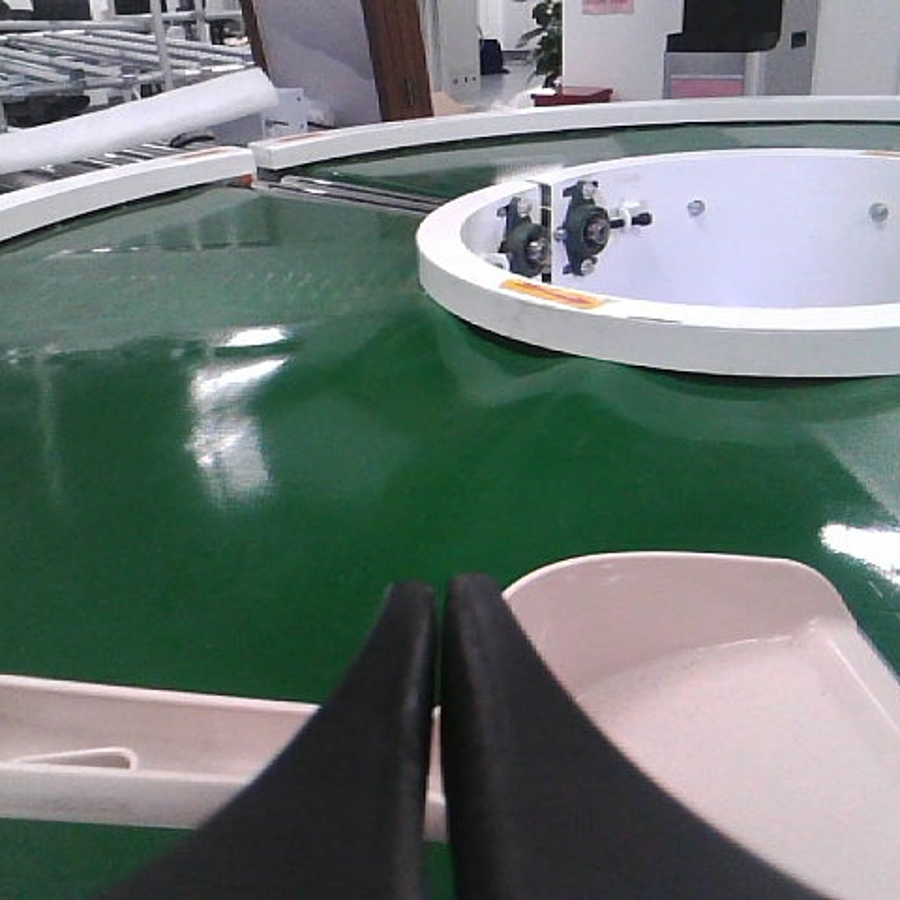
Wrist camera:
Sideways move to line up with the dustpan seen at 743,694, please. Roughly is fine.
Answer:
11cm right
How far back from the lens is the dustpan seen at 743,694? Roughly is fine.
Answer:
approximately 32cm
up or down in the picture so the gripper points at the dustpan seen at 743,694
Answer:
down
